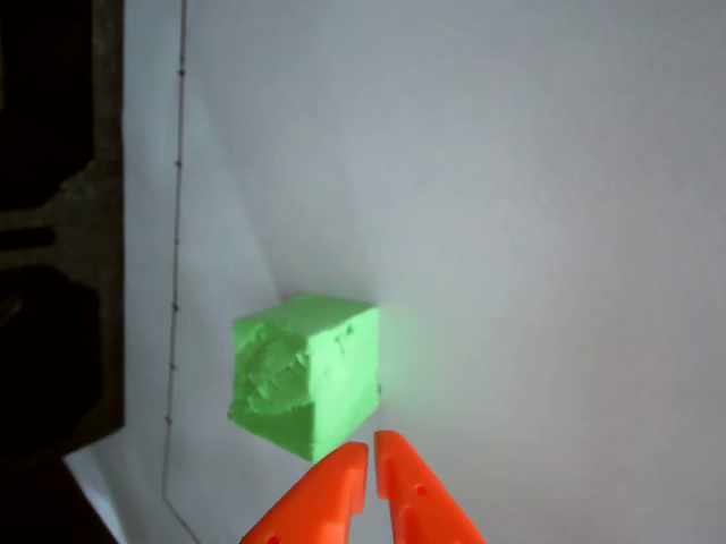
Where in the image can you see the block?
[304,372]

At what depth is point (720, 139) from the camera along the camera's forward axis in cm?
9.2

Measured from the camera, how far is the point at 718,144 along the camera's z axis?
9.3 centimetres
